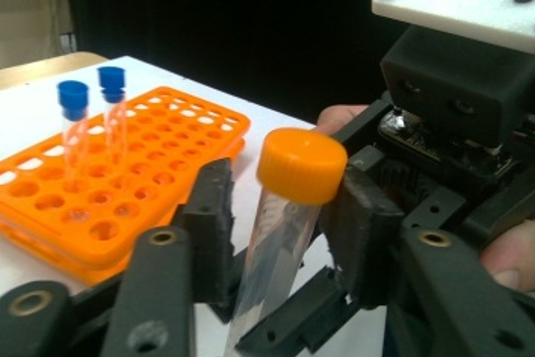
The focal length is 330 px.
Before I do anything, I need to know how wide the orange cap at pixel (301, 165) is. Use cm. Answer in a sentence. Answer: From the image, the width of the orange cap at pixel (301, 165) is estimated at 2.2 cm.
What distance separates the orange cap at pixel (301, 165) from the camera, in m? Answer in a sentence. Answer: The distance between the lens and the orange cap at pixel (301, 165) is 0.080 m.
